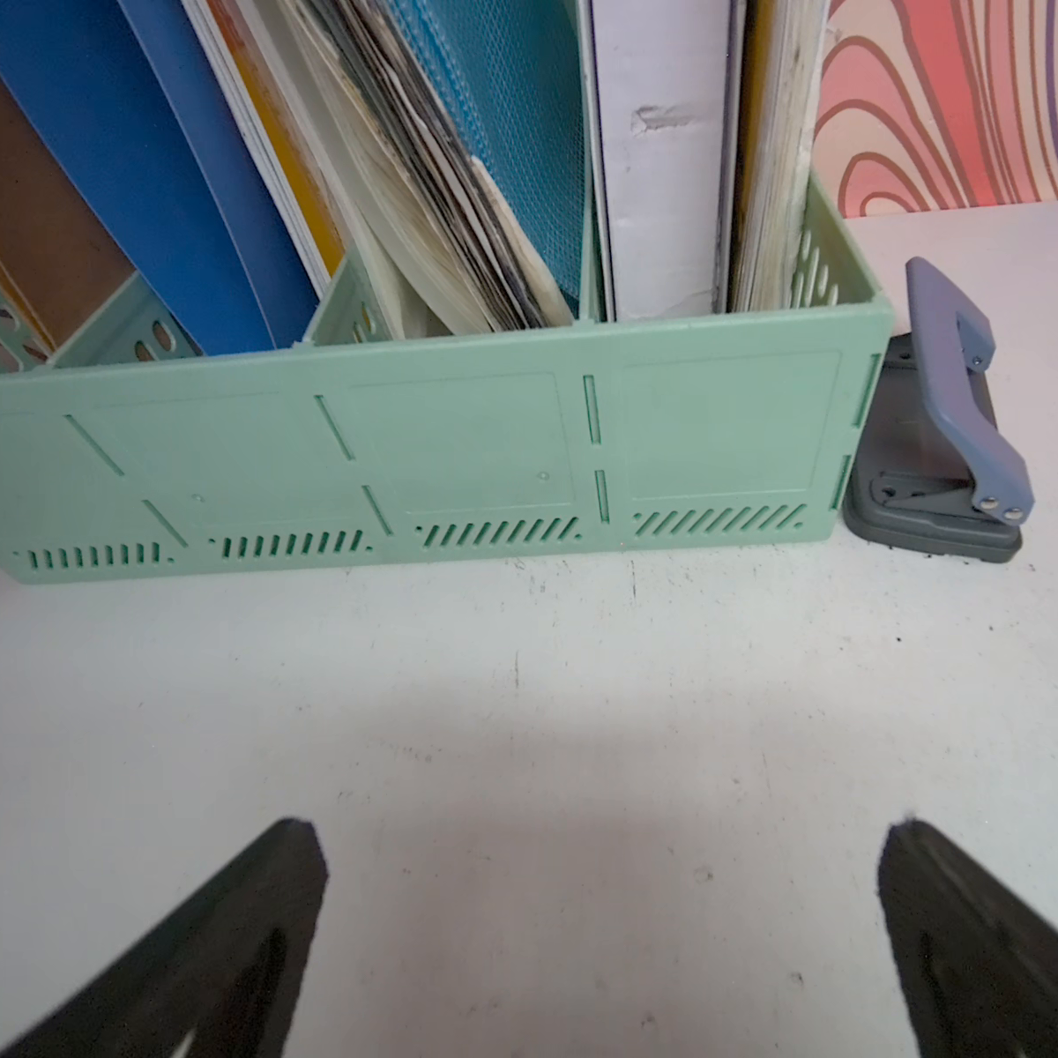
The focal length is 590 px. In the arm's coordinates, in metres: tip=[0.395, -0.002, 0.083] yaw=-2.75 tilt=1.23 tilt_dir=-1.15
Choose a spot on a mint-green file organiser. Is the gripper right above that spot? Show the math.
Mint-green file organiser: at (122, 457)
Spot straight below the gripper: (623, 950)
Offset right in the image ≈ -0.154 m
Offset up in the image ≈ 0.115 m
Image right, in the arm's axes = (cos(yaw), sin(yaw)) = (cos(-2.75), sin(-2.75)) = (-0.924, -0.382)
Image up, in the arm's axes = (-sin(yaw), cos(yaw)) = (0.382, -0.924)
Move = offset right × image right + offset up × image up = -0.154 × (-0.924, -0.382) + 0.115 × (0.382, -0.924) = (0.186, -0.047) m
Target = tip + move = (0.395, -0.002) + (0.186, -0.047) = (0.581, -0.049) m
Distance to move = √(0.186² + (-0.047)²) = 0.192 m
Lined up (within 0.02 m)? 0.192 ≥ 0.02, so no
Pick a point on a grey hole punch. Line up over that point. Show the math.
Grey hole punch: at (939, 482)
Spot straight below the gripper: (623, 950)
Offset right in the image ≈ 0.119 m
Offset up in the image ≈ 0.126 m
Image right, in the arm's axes = (cos(yaw), sin(yaw)) = (cos(-2.75), sin(-2.75)) = (-0.924, -0.382)
Image up, in the arm's axes = (-sin(yaw), cos(yaw)) = (0.382, -0.924)
Move = offset right × image right + offset up × image up = 0.119 × (-0.924, -0.382) + 0.126 × (0.382, -0.924) = (-0.062, -0.162) m
Target = tip + move = (0.395, -0.002) + (-0.062, -0.162) = (0.333, -0.164) m
Distance to move = √((-0.062)² + (-0.162)²) = 0.173 m
Lined up before the move (within 0.02 m)? 0.173 ≥ 0.02, so no
